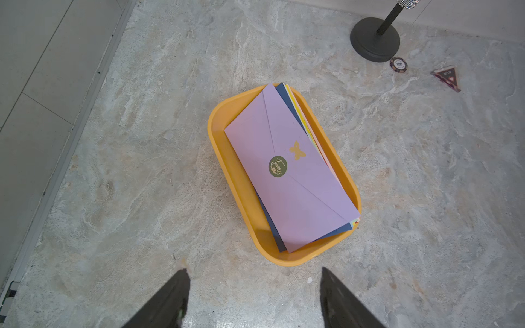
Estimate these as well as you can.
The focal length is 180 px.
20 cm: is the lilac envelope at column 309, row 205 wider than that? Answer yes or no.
No
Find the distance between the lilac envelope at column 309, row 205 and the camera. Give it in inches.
10
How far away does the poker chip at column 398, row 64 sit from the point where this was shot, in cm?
42
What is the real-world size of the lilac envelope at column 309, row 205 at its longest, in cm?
21
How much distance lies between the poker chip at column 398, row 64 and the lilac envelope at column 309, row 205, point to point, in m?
0.40
